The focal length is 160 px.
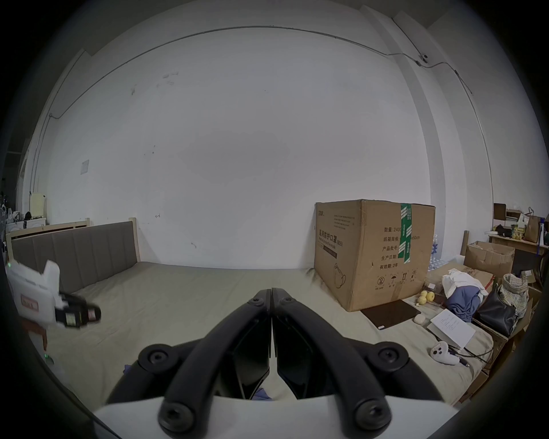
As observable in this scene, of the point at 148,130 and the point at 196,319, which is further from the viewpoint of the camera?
the point at 148,130

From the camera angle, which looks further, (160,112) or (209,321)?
(160,112)

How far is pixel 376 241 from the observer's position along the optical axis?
58.0 centimetres

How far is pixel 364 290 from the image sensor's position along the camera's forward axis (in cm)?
59.7

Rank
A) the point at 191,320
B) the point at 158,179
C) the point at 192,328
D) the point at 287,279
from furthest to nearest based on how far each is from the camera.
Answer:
the point at 158,179 → the point at 287,279 → the point at 191,320 → the point at 192,328

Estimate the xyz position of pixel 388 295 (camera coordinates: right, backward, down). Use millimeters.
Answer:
(549, -604, 362)

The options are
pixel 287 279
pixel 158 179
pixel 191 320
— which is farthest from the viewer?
pixel 158 179

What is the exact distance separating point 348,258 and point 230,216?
82.9 centimetres

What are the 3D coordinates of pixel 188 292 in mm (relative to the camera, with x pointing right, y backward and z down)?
(-459, -736, 386)

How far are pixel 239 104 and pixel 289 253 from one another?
124.8cm

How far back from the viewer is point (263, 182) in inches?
44.89

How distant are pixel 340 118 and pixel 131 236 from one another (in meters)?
2.024

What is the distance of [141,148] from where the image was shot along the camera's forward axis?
1033 millimetres

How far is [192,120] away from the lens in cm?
105.7

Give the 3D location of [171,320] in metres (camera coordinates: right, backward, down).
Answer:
(-0.414, -0.487, 0.405)

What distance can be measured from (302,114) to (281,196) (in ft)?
2.307

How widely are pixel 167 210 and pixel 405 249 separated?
155.4 centimetres

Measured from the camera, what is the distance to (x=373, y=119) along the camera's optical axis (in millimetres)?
1151

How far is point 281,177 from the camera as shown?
3.760 ft

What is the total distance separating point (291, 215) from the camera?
1172mm

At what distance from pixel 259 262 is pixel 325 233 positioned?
0.527 meters

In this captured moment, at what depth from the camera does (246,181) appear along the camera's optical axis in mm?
1131

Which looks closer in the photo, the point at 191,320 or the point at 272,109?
the point at 191,320
